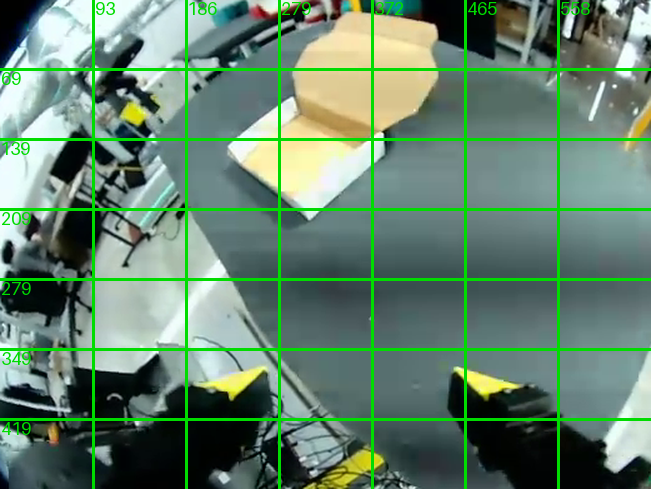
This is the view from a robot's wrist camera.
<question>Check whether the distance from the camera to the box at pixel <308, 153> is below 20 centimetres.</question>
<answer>No</answer>
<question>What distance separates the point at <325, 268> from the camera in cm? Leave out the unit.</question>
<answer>30.2</answer>
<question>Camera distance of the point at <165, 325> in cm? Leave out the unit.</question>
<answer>128.9</answer>
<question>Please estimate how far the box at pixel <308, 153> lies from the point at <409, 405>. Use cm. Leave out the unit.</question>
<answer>36.1</answer>
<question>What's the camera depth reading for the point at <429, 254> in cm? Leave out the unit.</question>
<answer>27.3</answer>
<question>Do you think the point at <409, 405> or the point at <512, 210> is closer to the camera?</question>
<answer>point at <409, 405></answer>
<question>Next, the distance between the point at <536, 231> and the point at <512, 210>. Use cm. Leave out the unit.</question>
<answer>4.1</answer>
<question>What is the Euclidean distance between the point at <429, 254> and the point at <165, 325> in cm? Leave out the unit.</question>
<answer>154.2</answer>
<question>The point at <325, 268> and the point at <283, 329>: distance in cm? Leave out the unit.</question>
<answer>8.6</answer>
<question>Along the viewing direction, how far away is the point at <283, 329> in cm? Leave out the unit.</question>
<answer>28.7</answer>
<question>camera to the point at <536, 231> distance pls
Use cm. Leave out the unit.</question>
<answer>24.3</answer>
